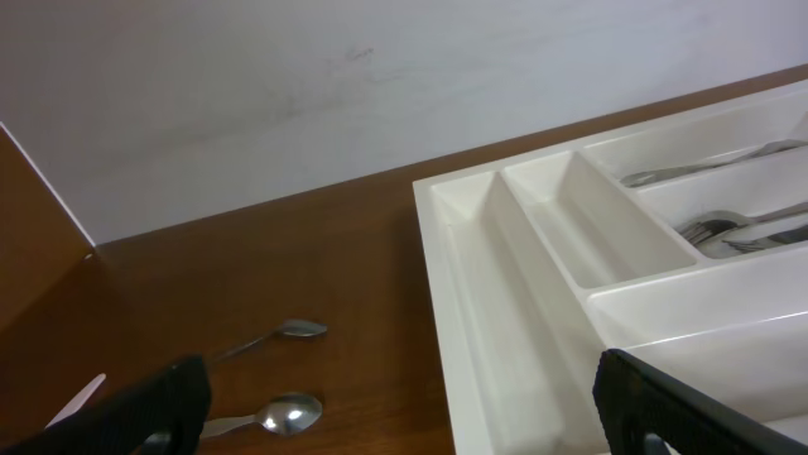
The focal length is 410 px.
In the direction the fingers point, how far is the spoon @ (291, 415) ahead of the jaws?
12.7 centimeters
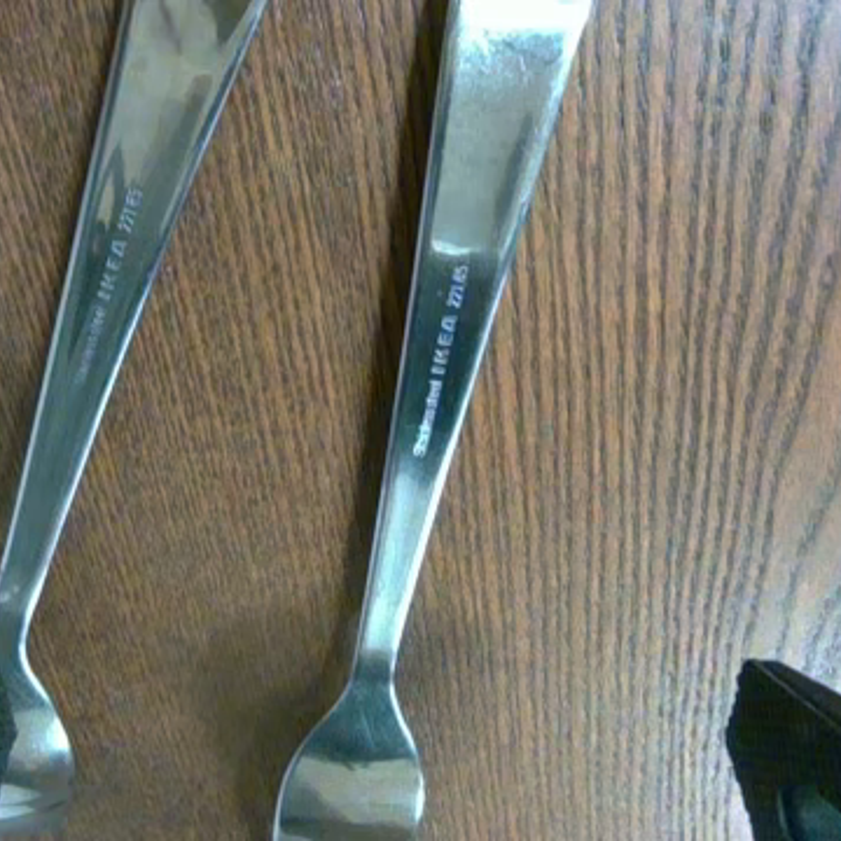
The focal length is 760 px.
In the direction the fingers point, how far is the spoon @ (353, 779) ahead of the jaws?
3.5 centimeters
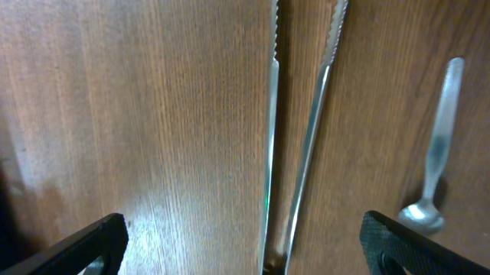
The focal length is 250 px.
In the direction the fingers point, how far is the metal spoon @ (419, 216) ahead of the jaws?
7.0 centimeters
